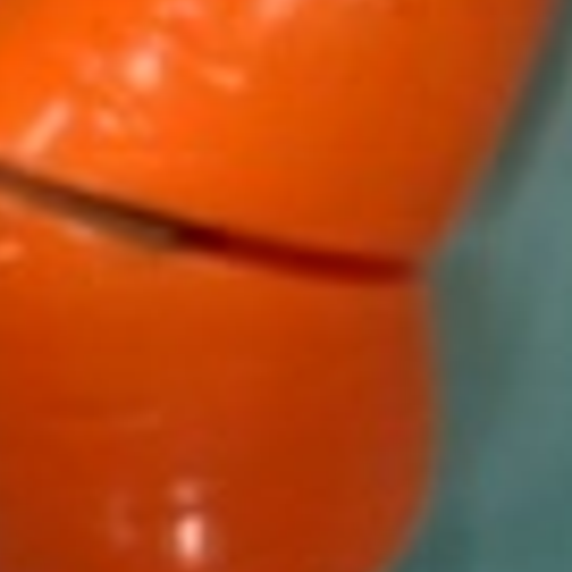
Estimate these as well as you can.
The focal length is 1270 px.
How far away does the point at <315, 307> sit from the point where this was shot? Around 7.5 cm.
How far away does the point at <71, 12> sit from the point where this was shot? Around 7.3 cm.
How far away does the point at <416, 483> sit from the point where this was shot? Around 8.4 cm.
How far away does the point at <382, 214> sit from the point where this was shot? Around 7.5 cm.
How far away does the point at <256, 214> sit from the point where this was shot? Around 7.2 cm.
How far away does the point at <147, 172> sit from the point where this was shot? Around 7.0 cm.
